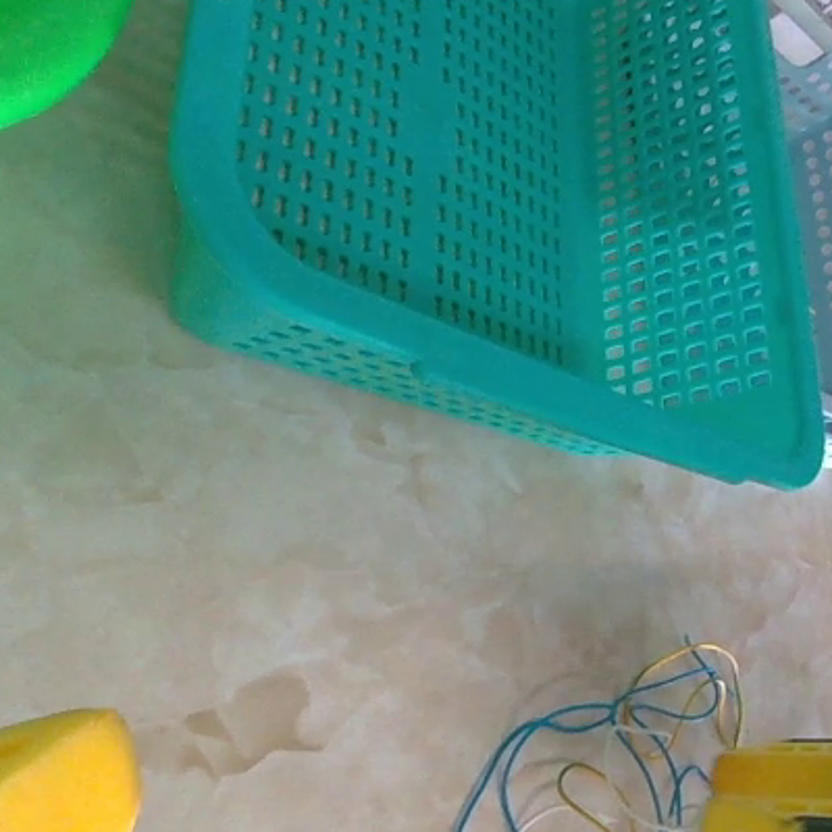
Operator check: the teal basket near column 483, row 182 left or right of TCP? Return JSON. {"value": "left"}
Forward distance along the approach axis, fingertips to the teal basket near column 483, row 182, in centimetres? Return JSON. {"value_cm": 32.8}
